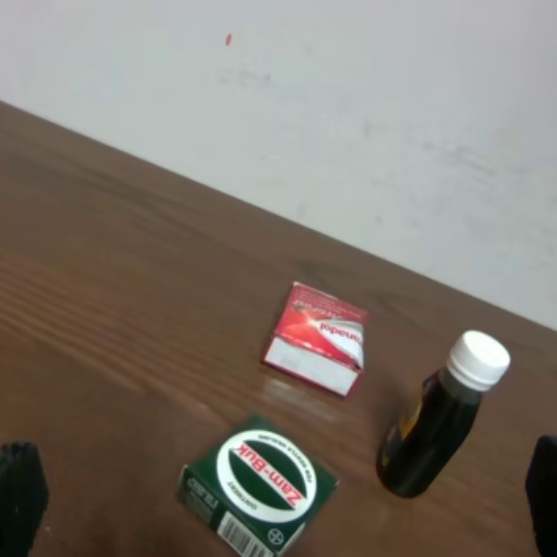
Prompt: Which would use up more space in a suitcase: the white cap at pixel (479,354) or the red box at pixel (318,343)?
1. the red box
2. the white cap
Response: 1

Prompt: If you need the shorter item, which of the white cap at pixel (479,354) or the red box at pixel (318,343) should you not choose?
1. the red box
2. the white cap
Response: 1

